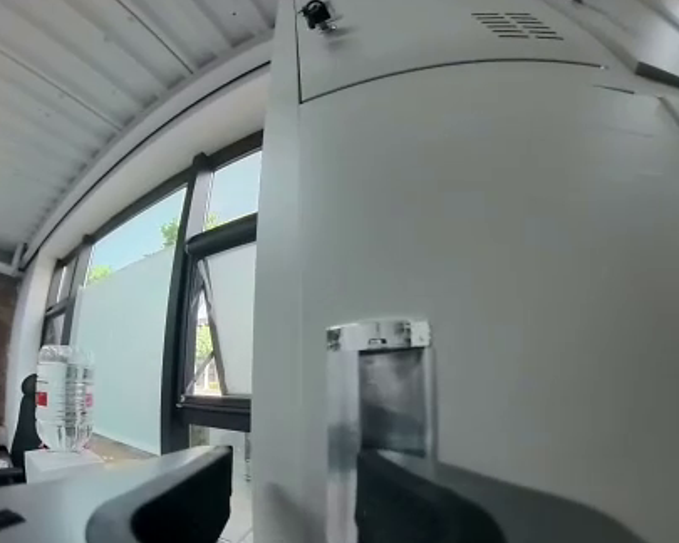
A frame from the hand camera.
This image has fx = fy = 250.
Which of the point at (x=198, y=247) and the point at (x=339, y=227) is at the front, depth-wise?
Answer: The point at (x=339, y=227).
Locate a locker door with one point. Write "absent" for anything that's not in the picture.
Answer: (x=520, y=299)
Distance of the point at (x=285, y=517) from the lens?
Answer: 8.3cm.
